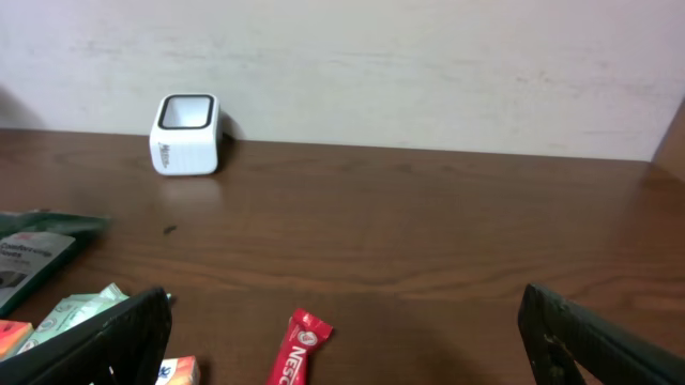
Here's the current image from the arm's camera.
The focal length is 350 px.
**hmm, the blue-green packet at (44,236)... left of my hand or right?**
left

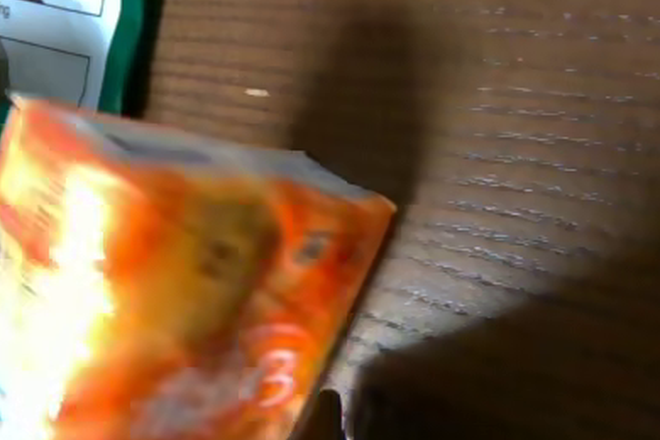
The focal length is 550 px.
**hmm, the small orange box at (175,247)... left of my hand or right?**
left

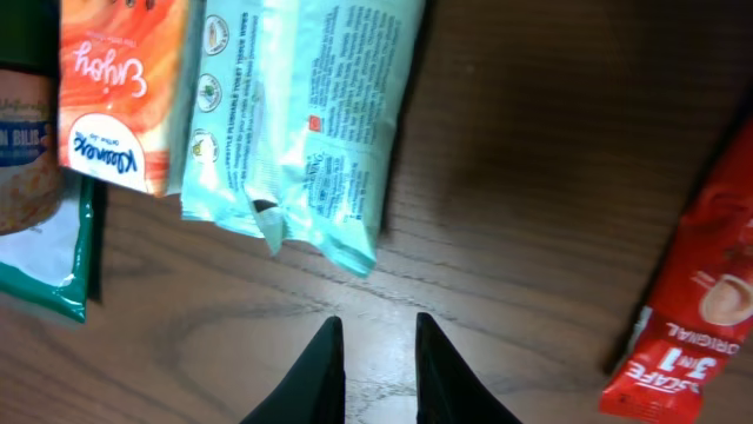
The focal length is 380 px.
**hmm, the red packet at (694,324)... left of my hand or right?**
right

